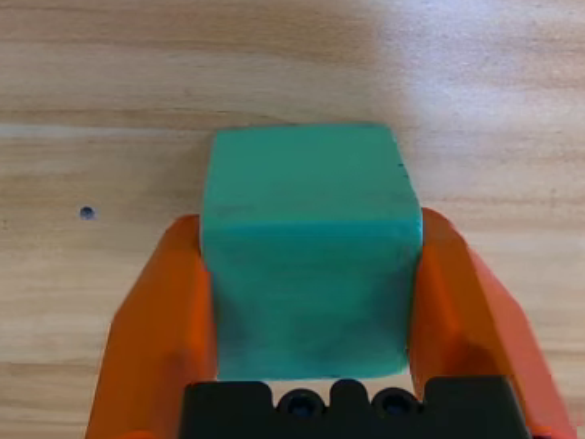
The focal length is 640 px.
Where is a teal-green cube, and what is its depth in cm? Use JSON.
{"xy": [312, 214], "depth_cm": 11.4}
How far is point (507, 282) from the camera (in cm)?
17.0
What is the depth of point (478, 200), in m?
0.156
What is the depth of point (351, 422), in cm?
7.5
